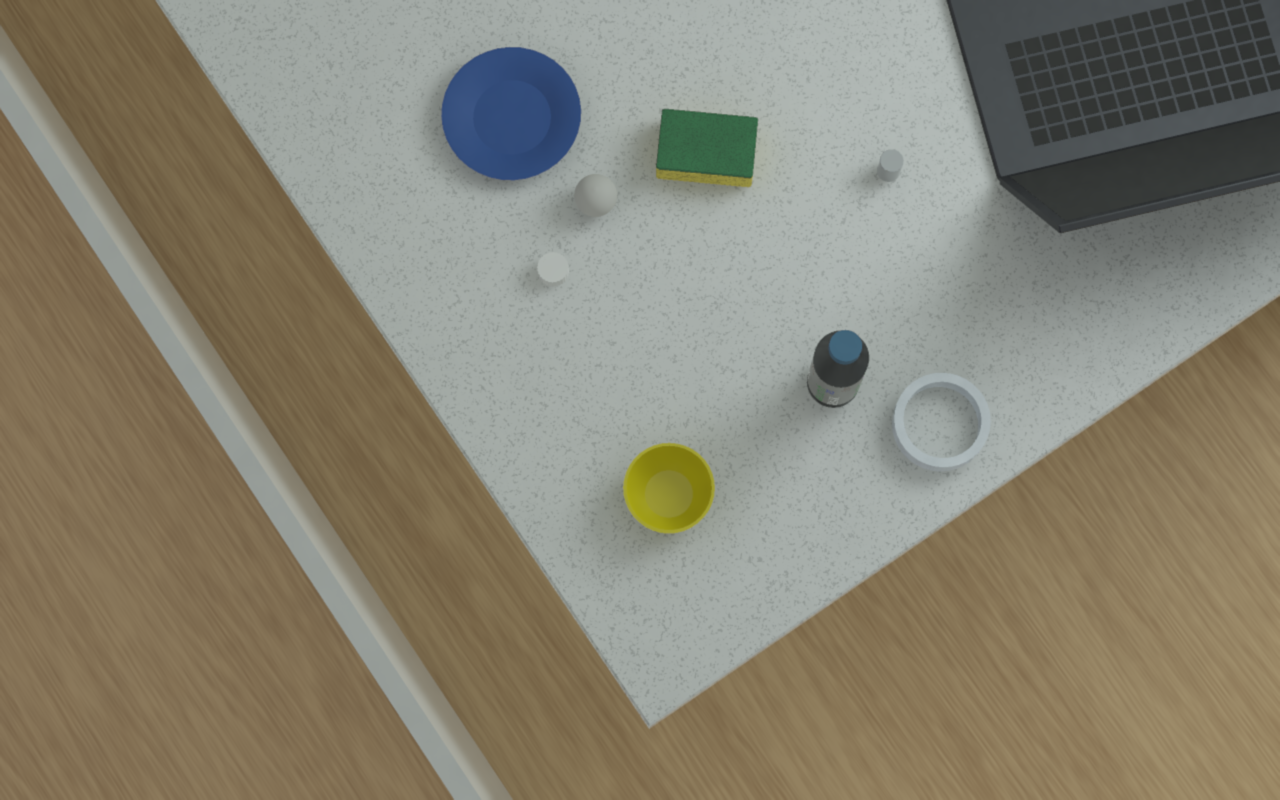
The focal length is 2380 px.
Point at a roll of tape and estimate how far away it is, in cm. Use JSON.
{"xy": [965, 391], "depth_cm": 232.8}
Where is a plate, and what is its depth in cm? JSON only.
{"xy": [511, 113], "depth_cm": 240.4}
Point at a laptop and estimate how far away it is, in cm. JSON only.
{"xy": [1124, 101], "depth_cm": 239.4}
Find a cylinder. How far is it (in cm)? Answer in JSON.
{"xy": [890, 165], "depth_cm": 236.0}
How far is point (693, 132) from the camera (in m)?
2.364
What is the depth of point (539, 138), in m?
2.398
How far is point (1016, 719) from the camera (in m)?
3.105
